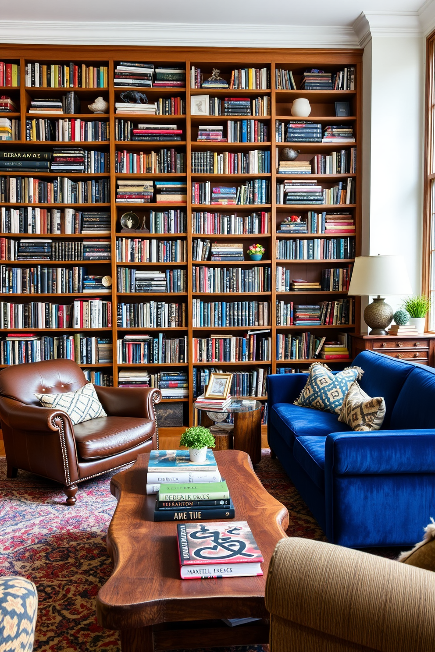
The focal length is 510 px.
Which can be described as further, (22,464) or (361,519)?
(22,464)

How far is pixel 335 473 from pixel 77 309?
9.82 feet

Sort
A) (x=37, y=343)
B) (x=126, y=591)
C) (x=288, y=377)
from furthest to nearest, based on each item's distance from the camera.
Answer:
(x=37, y=343) → (x=288, y=377) → (x=126, y=591)

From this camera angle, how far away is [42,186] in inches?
175

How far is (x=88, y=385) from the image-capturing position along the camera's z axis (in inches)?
148

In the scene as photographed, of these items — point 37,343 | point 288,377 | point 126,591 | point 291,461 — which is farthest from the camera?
point 37,343

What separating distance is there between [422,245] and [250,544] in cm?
353

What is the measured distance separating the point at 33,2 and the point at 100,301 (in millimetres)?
2391

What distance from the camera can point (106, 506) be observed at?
9.98 ft

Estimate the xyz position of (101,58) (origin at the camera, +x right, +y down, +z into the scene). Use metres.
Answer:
(-0.99, -2.29, 4.38)

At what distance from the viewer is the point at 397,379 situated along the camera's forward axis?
289 cm

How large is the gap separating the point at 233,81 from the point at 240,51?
10.1 inches

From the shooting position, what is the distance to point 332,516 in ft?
7.31

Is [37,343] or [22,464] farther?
[37,343]

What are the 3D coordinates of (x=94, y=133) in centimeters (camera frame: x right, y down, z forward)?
(-107, -168, 445)

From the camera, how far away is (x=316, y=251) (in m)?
4.62

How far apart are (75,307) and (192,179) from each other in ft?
5.11

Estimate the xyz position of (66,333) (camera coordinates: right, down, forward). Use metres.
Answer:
(-1.40, 0.07, 4.73)

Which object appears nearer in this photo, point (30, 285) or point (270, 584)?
point (270, 584)

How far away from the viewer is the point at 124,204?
445 cm

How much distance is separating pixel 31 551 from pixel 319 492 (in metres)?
1.42

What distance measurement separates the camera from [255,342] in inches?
182

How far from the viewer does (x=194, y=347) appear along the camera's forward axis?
181 inches
